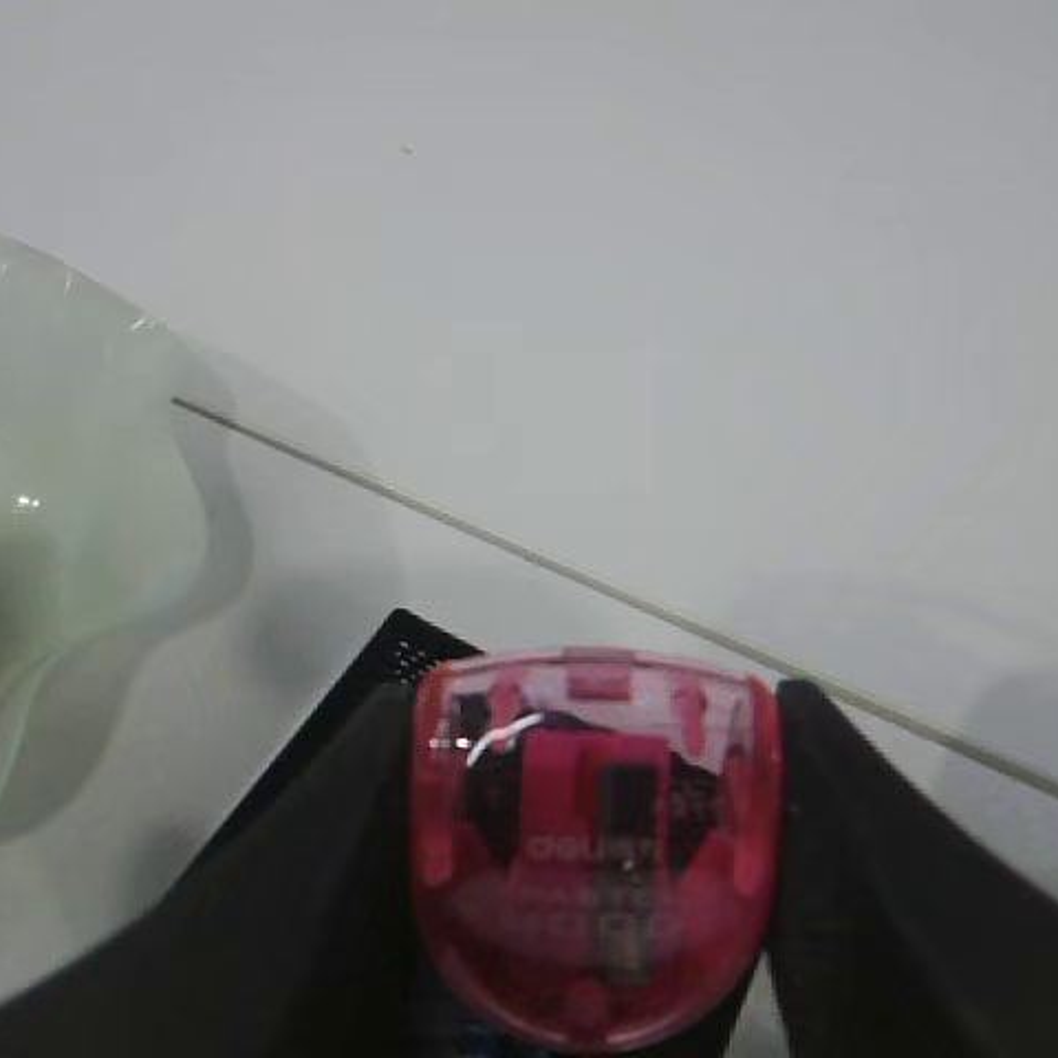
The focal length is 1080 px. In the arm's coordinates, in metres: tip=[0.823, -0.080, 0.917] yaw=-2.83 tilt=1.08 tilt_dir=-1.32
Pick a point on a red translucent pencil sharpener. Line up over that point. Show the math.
Red translucent pencil sharpener: at (598, 876)
Spot straight below the gripper: (587, 713)
Gap right in the image: about 0.000 m
Gap up in the image: about -0.020 m
Image right, in the arm's axes = (cos(yaw), sin(yaw)) = (cos(-2.83), sin(-2.83)) = (-0.952, -0.307)
Image up, in the arm's axes = (-sin(yaw), cos(yaw)) = (0.307, -0.952)
Move = gap right * image right + gap up * image up = 0.000 * (-0.952, -0.307) + (-0.020) * (0.307, -0.952) = (-0.006, 0.019) m
Target = tip + move = (0.823, -0.080) + (-0.006, 0.019) = (0.817, -0.061) m
Length of the move = sqrt((-0.006)^2 + 0.019^2) = 0.01992 m
Lined up before the move (within 0.02 m)? 0.01992 < 0.02, so yes
